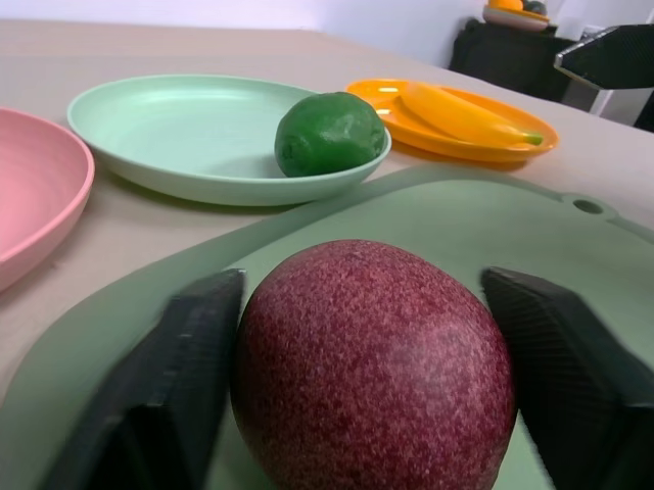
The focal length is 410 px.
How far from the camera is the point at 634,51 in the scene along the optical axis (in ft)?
0.610

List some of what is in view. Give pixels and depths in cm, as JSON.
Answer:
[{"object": "banana", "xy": [465, 114], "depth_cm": 34.1}]

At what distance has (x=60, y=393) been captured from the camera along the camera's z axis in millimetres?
110

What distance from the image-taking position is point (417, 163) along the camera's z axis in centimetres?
29.5

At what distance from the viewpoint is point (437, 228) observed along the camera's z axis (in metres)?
0.218

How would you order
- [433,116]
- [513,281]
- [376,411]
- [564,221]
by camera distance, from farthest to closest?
[433,116] > [564,221] > [513,281] > [376,411]

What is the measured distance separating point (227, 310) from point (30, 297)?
0.102m

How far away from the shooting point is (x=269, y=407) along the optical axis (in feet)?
0.241

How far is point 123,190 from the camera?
0.205m

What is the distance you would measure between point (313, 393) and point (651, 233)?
0.284 meters

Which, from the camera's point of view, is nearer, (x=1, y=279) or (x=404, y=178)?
(x=1, y=279)

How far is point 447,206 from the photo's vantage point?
24.1cm

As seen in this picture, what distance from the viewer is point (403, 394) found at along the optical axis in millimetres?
66

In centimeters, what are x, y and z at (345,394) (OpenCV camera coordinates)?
(0.3, 2.4, 6.7)

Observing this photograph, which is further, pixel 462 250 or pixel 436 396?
pixel 462 250

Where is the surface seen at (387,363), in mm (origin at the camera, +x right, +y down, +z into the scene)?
(10, 20, 68)

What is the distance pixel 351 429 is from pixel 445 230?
168 mm

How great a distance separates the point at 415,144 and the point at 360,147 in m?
0.105
